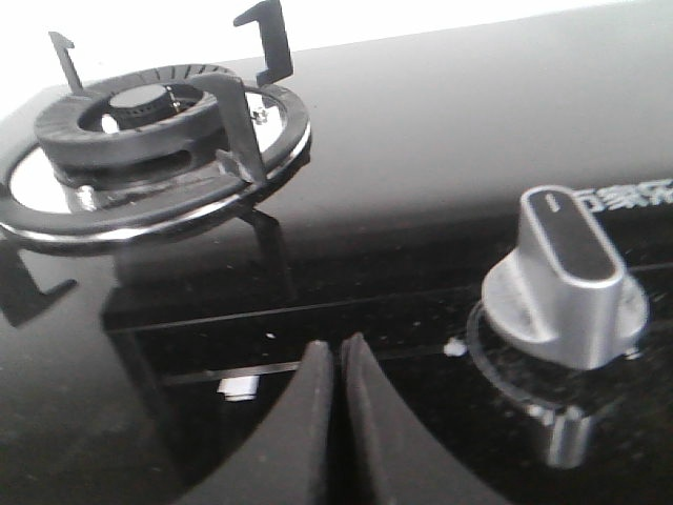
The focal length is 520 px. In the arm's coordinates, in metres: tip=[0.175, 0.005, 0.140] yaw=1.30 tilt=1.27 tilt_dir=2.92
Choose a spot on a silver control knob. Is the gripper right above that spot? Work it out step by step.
Silver control knob: pixel (590, 297)
Going straight down, the gripper lands at: (353, 477)
Offset right in the picture ≈ 0.059 m
Offset up in the picture ≈ 0.014 m
Picture right, in the arm's axes = (cos(yaw), sin(yaw)) = (cos(1.30), sin(1.30)) = (0.267, 0.964)
Picture up, in the arm's axes = (-sin(yaw), cos(yaw)) = (-0.964, 0.267)
Move = offset right × picture right + offset up × picture up = 0.059 × (0.267, 0.964) + 0.014 × (-0.964, 0.267) = (0.002, 0.061) m
Target = tip + move = (0.175, 0.005) + (0.002, 0.061) = (0.177, 0.066) m
Distance to move = √(0.002² + 0.061²) = 0.061 m
Lined up (within 0.02 m)? 0.061 ≥ 0.02, so no
